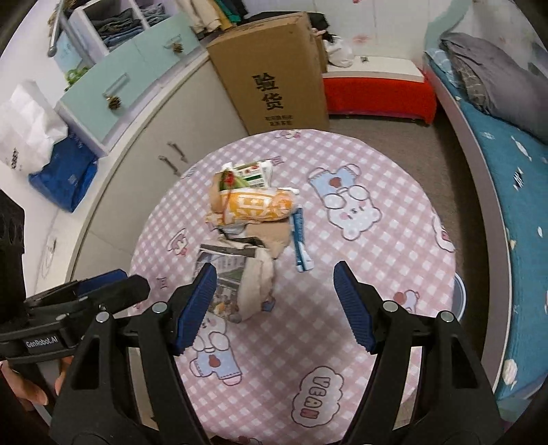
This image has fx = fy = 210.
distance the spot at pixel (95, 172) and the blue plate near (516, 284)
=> I can't see the blue plate here.
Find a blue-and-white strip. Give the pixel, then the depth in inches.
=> (300, 240), 11.2in
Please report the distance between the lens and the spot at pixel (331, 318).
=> The depth is 9.2in.
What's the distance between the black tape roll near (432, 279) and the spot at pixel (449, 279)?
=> I'd need a view that shows the black tape roll, and this one doesn't.
